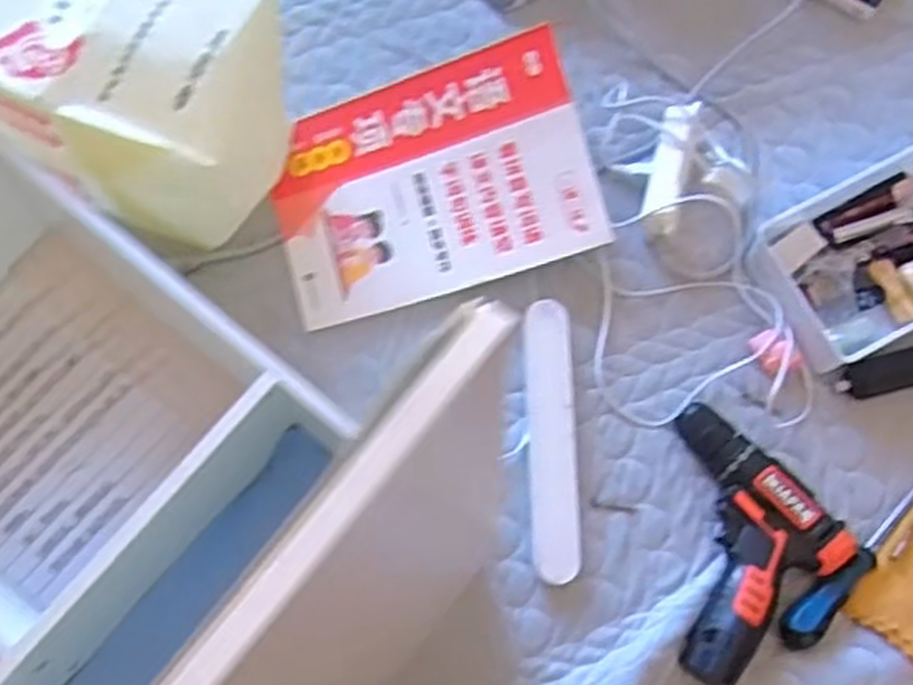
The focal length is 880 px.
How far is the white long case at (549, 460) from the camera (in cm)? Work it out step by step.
Opposite edges: (544, 300), (560, 586)
Actual span ≈ 25.5 cm
Apparent span = √((560 - 544)² + (586 - 300)²) = 286 px
Distance from the camera = focal length · actual span / apparent span = 880 · 25.5 / 286 = 78.5 cm
